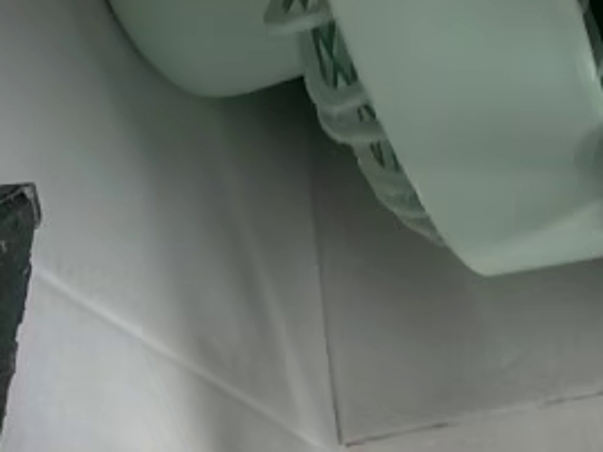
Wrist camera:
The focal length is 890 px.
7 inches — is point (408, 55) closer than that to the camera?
Yes
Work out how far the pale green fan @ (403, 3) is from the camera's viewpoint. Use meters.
Seen from the camera, the pale green fan @ (403, 3) lies at a depth of 0.089 meters.
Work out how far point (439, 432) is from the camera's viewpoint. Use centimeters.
From the lens, point (439, 432) is about 17.9 centimeters away.
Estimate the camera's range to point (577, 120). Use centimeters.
From where the picture was taken, point (577, 120) is about 9.8 centimeters away.
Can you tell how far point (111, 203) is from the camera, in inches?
Looking through the camera, point (111, 203) is about 5.2 inches away.
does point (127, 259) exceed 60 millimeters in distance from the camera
Yes
